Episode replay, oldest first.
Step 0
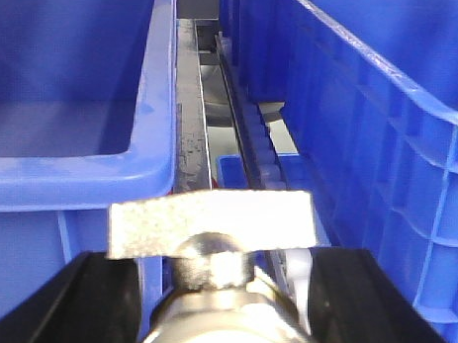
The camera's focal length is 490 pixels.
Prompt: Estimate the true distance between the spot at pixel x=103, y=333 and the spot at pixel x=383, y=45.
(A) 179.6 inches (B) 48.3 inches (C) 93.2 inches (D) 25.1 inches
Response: (D)

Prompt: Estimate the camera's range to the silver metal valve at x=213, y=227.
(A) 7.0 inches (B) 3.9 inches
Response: (B)

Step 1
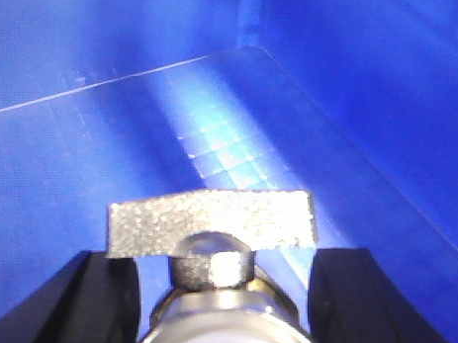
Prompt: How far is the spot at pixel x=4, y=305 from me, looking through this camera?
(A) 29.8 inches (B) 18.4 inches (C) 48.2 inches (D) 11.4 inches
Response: (D)

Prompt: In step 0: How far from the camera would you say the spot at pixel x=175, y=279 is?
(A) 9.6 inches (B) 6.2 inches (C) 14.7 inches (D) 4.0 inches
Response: (D)

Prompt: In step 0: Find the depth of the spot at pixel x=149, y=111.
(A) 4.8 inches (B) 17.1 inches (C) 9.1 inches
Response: (C)

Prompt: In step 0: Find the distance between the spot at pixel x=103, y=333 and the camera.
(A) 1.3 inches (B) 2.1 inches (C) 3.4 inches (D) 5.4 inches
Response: (C)

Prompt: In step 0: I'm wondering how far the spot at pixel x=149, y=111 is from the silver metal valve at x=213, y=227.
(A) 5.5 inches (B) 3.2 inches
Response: (A)

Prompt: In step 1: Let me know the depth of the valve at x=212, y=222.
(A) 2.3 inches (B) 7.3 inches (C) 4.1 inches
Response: (C)

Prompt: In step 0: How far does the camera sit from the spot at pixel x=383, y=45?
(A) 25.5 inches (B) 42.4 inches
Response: (A)

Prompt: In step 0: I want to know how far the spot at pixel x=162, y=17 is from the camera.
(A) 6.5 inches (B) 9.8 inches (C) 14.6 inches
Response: (C)

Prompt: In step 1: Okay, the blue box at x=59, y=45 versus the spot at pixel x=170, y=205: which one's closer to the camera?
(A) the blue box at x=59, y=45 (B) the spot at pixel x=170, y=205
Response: (B)

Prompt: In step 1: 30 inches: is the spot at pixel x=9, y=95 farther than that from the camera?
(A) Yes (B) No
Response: (B)

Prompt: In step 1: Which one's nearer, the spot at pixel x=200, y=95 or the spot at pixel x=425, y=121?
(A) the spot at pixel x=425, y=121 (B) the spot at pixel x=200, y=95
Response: (A)

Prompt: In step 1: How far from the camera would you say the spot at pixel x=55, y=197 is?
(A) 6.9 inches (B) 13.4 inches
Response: (B)

